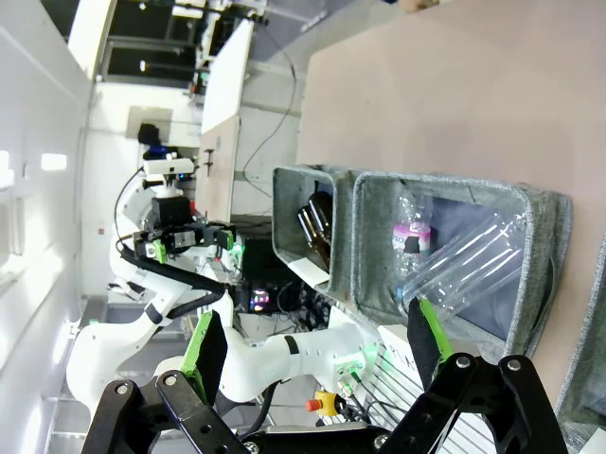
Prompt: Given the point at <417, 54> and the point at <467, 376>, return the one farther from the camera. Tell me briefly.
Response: The farther one is the point at <417, 54>.

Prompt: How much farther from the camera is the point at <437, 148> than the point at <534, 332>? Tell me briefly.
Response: The point at <437, 148> sits 213 mm further back.

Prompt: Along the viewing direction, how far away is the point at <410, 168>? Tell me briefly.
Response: 630 mm.

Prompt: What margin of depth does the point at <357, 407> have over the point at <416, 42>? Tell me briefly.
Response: Roughly 153 mm.

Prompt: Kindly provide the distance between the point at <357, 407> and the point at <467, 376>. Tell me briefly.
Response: I get 749 mm.

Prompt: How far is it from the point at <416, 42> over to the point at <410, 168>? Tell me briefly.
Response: Looks like 264 mm.

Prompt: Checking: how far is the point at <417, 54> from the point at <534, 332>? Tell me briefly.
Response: They're about 543 mm apart.

